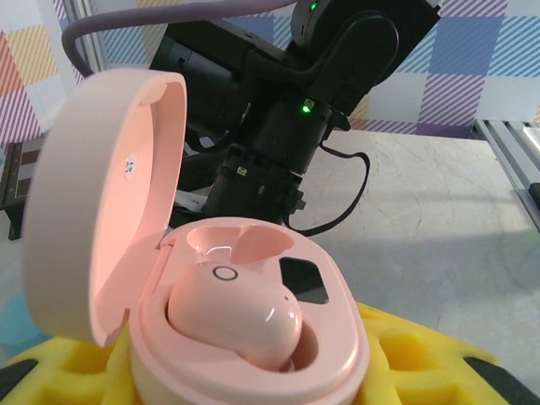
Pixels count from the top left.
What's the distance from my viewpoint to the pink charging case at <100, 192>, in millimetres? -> 43 millimetres
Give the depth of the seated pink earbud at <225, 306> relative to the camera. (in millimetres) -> 54 millimetres
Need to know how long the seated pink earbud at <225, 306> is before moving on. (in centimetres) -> 2.1 centimetres
